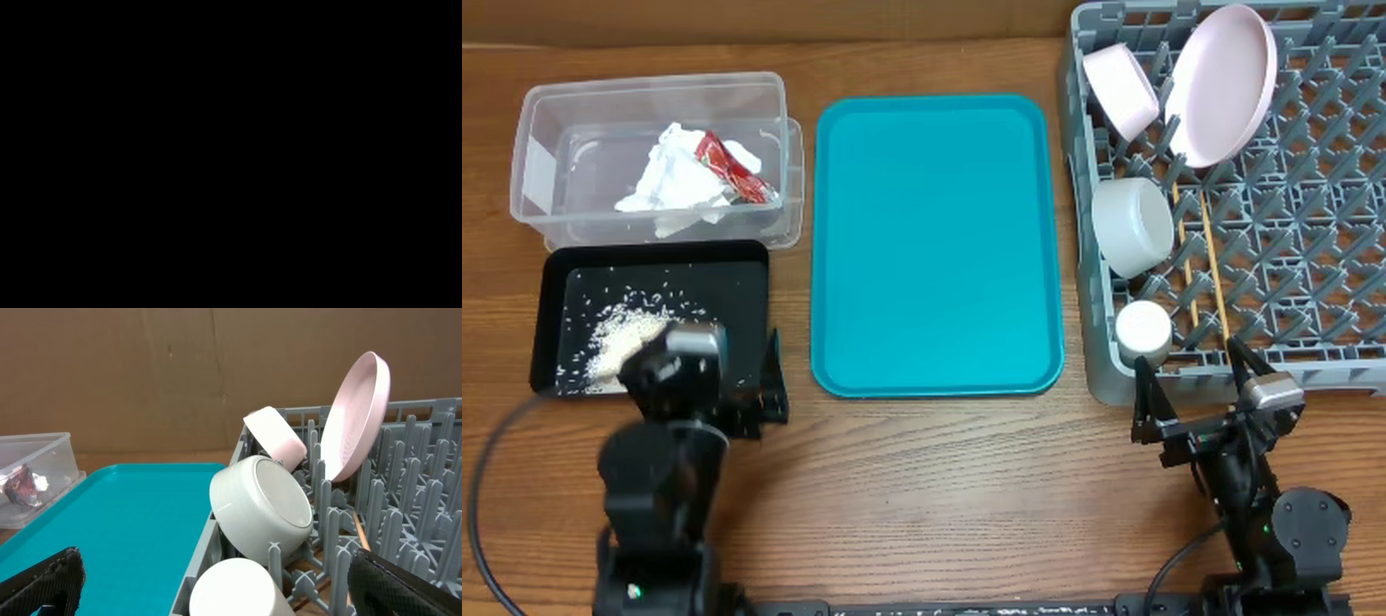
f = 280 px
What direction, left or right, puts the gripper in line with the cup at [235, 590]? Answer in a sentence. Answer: The answer is right.
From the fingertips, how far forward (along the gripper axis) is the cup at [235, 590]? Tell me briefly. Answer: Roughly 2.1 in.
